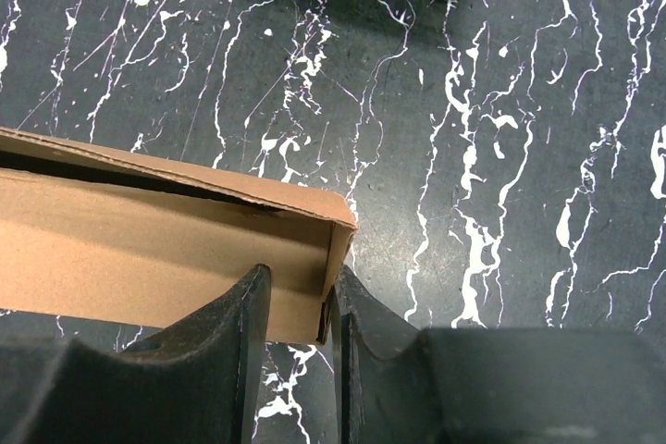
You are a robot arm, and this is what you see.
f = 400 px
> Is the arm lined up on the carton at [111, 249], give or take 40 millimeters?
nope
> how much further does the gripper need to advance to be level with the carton at [111, 249]
(Unit: mm) Just the number.
10
